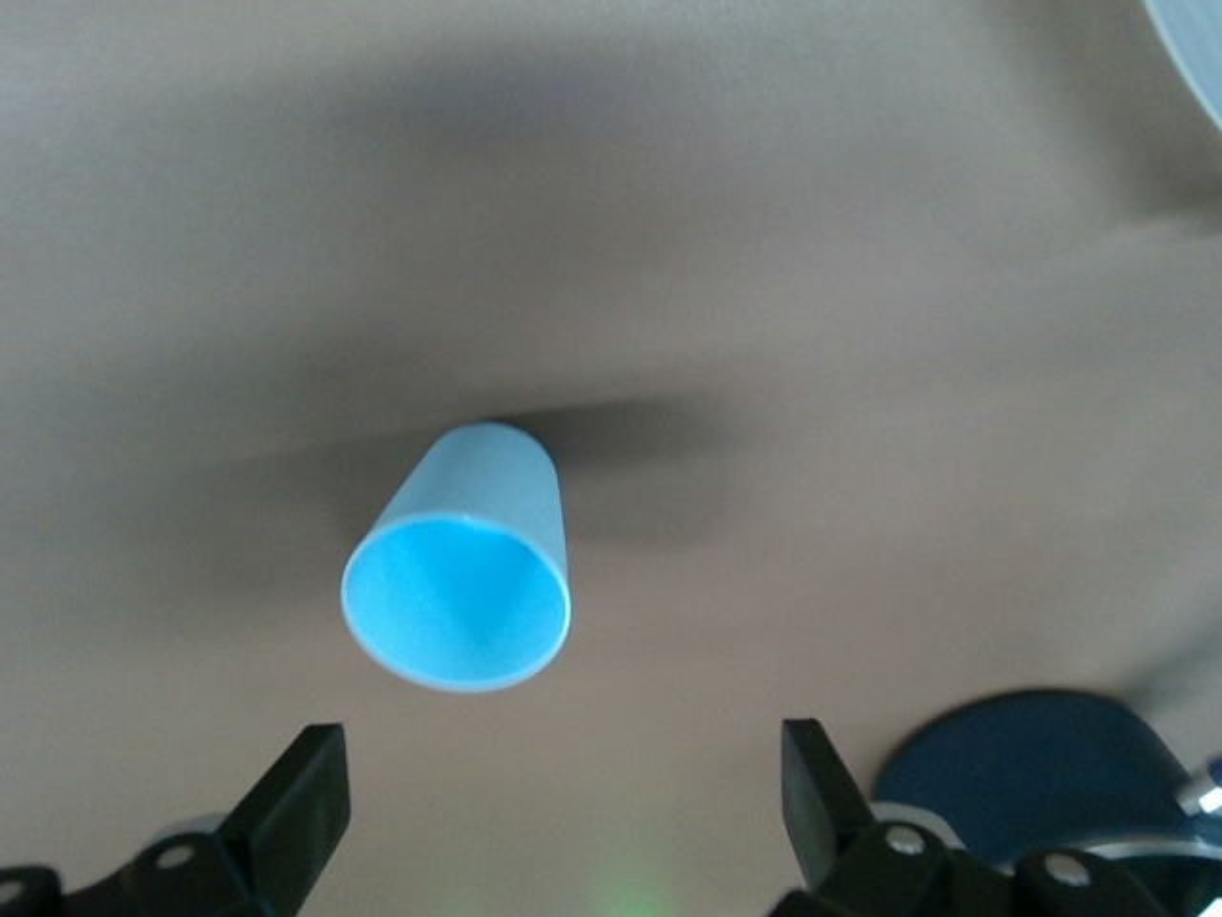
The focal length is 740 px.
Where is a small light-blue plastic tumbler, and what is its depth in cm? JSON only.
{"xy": [455, 581], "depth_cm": 31.3}
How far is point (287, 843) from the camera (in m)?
0.12
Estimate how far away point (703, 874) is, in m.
0.47
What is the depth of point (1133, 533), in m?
0.33
